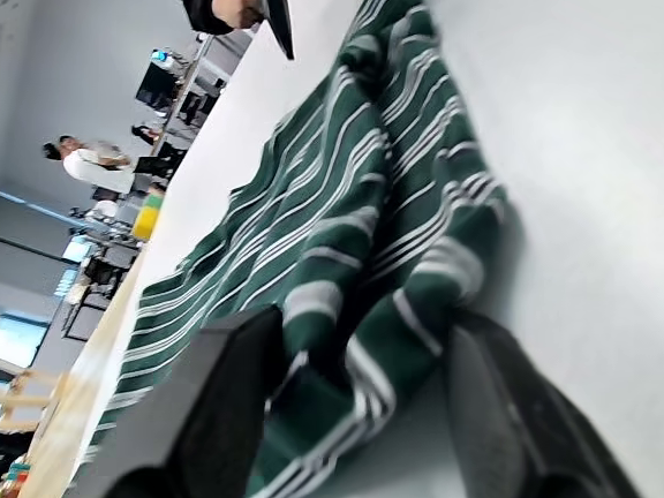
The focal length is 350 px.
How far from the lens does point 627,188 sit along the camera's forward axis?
0.085 m

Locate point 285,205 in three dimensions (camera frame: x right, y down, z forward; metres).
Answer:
(-0.027, -0.025, 0.210)

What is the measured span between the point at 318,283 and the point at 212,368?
4.5cm

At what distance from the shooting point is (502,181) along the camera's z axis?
0.107 meters

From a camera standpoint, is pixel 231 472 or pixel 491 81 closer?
pixel 231 472

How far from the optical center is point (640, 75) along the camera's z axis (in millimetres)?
95

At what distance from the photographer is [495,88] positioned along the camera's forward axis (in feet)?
0.425

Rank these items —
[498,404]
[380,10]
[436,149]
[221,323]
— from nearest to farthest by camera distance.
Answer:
[498,404] → [221,323] → [436,149] → [380,10]

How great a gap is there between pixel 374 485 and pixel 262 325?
6.0 cm

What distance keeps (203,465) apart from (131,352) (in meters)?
0.295

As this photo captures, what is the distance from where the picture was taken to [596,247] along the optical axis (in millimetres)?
85

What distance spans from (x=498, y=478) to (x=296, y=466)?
2.05 inches

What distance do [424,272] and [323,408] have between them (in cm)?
4.1

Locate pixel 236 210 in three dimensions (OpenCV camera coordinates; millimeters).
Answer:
(-77, -31, 292)

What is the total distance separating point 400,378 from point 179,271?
0.291m

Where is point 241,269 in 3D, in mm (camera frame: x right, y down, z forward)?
(-56, 13, 218)

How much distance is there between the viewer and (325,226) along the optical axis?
0.118m

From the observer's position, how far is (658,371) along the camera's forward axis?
0.220ft

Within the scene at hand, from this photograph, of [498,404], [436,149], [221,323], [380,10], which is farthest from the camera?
[380,10]

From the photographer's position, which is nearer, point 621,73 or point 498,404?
point 498,404

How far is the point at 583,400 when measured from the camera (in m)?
0.073

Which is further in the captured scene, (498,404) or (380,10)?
(380,10)

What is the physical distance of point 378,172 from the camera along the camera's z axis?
13.9cm
